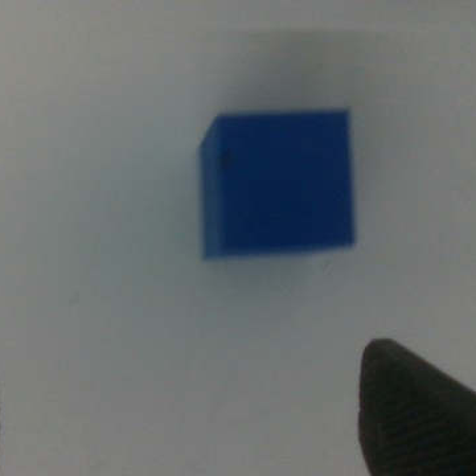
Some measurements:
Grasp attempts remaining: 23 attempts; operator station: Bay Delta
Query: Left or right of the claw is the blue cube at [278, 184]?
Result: right
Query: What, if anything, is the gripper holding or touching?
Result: The gripper does not appear to be holding or touching any object.
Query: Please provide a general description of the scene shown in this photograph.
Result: A blue cube rests on a plain, pale surface with a few faint marks. A dark, ridged gripper finger extends into view at the lower right corner. The image is somewhat dim and blurry.
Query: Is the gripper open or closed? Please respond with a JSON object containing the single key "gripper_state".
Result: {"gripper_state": "open"}
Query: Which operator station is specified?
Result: Bay Delta
